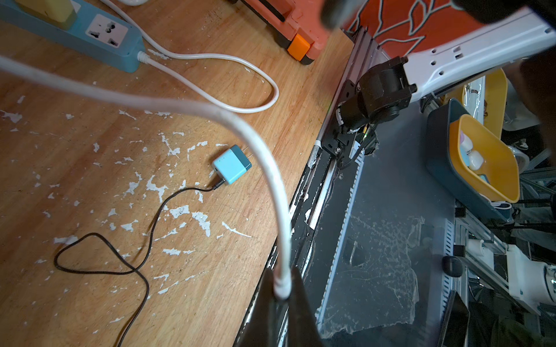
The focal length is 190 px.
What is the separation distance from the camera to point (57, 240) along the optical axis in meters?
0.210

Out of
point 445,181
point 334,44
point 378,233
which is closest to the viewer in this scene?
point 378,233

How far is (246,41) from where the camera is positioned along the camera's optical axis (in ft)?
1.230

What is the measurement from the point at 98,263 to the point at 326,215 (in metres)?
0.332

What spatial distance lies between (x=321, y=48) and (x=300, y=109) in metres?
0.121

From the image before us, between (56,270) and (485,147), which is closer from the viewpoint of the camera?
(56,270)

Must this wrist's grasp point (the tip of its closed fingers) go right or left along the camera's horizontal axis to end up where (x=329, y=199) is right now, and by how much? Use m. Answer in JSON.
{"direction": "right", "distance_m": 0.094}

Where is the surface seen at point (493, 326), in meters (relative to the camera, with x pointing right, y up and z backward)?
(0.602, -0.425, -0.552)

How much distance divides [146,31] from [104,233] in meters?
0.276

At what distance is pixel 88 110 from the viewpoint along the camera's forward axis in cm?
24.5

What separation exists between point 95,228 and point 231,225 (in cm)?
15.7

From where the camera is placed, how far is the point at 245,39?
1.229 feet

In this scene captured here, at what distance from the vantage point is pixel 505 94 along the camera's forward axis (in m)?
0.741

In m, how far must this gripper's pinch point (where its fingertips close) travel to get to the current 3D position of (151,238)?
0.212

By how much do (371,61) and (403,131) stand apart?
207 millimetres

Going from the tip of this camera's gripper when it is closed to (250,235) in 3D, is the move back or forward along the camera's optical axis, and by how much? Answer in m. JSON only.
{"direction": "forward", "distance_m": 0.207}

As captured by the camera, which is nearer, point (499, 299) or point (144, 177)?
point (144, 177)

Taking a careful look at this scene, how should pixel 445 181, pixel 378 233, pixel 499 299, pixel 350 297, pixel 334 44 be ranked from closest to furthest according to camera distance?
pixel 350 297
pixel 378 233
pixel 334 44
pixel 445 181
pixel 499 299

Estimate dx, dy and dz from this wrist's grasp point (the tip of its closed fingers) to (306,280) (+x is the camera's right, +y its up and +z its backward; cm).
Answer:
(4.2, -12.7, -23.2)

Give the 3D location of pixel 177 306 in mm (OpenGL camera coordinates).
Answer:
(-130, -163, -244)

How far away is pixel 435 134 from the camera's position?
0.559m

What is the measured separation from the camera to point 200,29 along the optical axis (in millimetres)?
337

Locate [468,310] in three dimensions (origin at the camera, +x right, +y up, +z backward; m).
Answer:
(0.495, -0.353, -0.513)

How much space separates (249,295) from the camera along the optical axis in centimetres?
28.3

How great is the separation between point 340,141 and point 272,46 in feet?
0.765

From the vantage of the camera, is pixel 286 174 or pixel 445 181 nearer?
pixel 286 174

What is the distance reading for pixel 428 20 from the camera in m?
0.503
